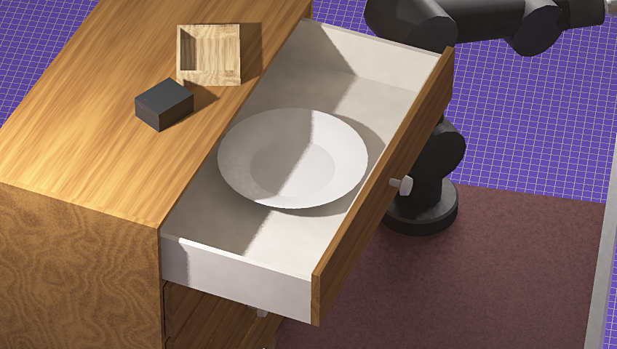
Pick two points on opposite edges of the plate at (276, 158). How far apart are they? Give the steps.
Real span ≈ 20.2 cm
Opposite edges: (217, 158), (367, 158)
Apparent span = 367 - 217 = 150 px
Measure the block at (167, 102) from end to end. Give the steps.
Real span ≈ 7.3 cm
Opposite edges: (140, 119), (187, 90)
Apparent span = sqrt((187 - 140)^2 + (119 - 90)^2) = 55 px
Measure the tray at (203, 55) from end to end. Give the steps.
Real span ≈ 8.5 cm
Opposite edges: (177, 55), (239, 55)
Apparent span = 239 - 177 = 62 px
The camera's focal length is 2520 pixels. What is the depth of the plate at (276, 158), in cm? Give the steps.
Depth = focal length * real span / apparent span = 2520 * 20.2 / 150 = 339.4 cm
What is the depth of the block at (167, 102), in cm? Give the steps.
Depth = focal length * real span / apparent span = 2520 * 7.3 / 55 = 334.5 cm
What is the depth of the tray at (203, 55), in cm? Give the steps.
Depth = focal length * real span / apparent span = 2520 * 8.5 / 62 = 345.5 cm
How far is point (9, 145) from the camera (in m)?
3.30
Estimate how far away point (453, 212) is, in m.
3.95
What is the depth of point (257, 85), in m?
3.55
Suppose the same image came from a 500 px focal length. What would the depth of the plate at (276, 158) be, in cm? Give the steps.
Depth = focal length * real span / apparent span = 500 * 20.2 / 150 = 67.3 cm
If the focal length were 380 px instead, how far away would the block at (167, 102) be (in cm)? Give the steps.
Depth = focal length * real span / apparent span = 380 * 7.3 / 55 = 50.4 cm
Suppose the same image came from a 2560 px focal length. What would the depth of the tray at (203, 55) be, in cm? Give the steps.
Depth = focal length * real span / apparent span = 2560 * 8.5 / 62 = 351.0 cm
